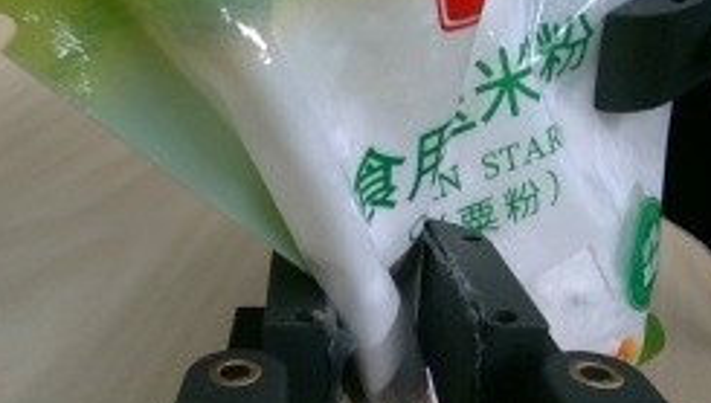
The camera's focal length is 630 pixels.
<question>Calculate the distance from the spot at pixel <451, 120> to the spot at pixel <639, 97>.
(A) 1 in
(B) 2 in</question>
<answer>B</answer>
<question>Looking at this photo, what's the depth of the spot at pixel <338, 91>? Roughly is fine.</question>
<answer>3 in.</answer>
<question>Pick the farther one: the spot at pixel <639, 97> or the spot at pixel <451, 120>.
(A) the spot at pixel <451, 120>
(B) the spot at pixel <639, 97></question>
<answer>B</answer>
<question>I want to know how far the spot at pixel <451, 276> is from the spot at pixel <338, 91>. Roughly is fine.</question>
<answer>1 in.</answer>
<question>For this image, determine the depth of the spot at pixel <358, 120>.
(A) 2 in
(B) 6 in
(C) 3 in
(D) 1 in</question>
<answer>C</answer>
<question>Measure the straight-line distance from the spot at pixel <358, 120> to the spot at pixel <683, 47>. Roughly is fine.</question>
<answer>3 in.</answer>
